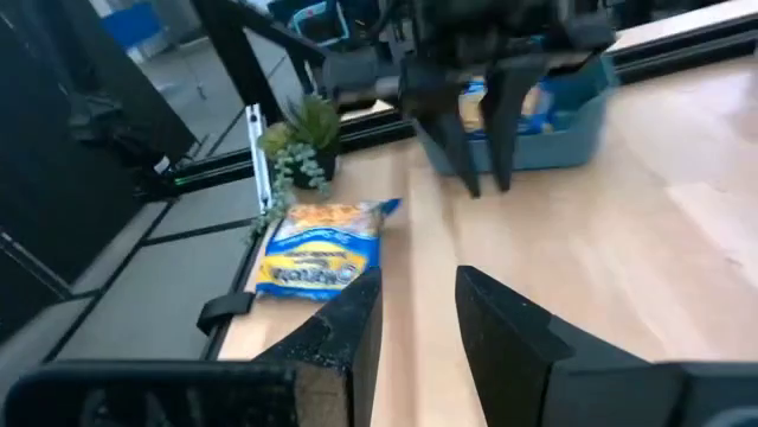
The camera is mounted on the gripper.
If this image were spun half a turn, would the gripper appear right of the orange-and-yellow crinkly plastic Maruchan packet @ (325, 243)?

no

If this image were rotated 180 degrees, which side of the gripper would the orange-and-yellow crinkly plastic Maruchan packet @ (325, 243) be on, left or right?

right

